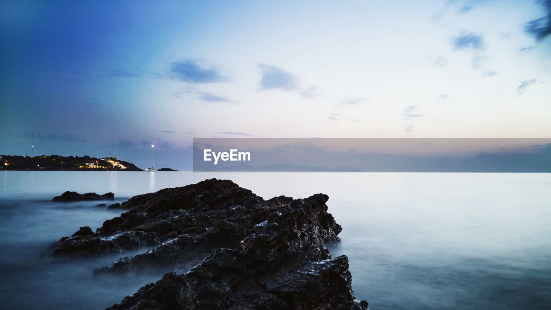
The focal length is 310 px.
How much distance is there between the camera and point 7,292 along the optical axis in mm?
7391

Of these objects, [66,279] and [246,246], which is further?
[66,279]

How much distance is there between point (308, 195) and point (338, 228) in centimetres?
2218

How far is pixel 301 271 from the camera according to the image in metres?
5.29

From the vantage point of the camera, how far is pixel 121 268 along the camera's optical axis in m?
8.14

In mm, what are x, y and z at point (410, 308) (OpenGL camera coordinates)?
(3077, -3509, -7098)

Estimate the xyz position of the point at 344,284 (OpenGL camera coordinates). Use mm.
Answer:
(1162, -2197, -5270)

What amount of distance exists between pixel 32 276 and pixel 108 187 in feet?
155

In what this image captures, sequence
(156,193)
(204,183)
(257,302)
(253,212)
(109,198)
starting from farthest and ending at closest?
1. (109,198)
2. (156,193)
3. (204,183)
4. (253,212)
5. (257,302)

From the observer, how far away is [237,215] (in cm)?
1079

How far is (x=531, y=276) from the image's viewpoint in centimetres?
955

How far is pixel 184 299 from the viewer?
14.8ft

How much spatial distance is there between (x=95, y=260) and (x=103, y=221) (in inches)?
400

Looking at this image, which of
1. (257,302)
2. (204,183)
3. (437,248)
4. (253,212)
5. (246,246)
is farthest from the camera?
(204,183)

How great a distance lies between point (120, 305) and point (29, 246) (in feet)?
33.6

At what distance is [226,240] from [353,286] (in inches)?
146

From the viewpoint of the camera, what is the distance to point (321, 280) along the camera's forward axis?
502cm

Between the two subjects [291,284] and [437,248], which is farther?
[437,248]

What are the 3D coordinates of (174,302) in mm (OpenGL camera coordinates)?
(-1440, -2088, -4422)

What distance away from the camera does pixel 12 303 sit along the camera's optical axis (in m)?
6.78

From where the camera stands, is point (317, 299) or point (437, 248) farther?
point (437, 248)

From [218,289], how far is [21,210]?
82.1 feet

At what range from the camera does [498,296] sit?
803 cm
